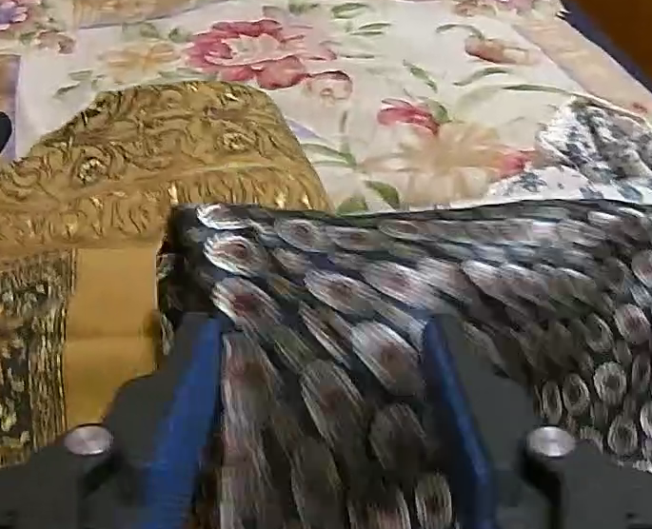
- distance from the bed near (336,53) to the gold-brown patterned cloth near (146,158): 798 mm
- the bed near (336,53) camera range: 973 mm
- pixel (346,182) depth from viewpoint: 738 mm
